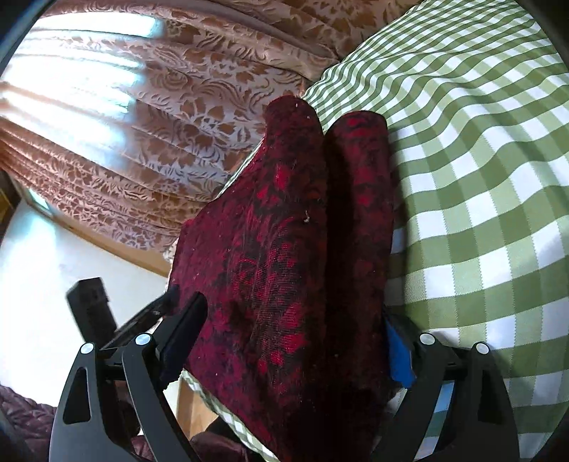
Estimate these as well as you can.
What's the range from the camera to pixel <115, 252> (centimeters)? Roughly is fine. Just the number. 166
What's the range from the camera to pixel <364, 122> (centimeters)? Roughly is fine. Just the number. 12
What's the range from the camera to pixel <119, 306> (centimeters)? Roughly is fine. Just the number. 149
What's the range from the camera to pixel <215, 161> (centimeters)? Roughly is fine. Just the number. 60
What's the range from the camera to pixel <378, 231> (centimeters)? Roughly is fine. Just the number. 10
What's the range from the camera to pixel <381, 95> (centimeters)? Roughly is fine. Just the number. 18
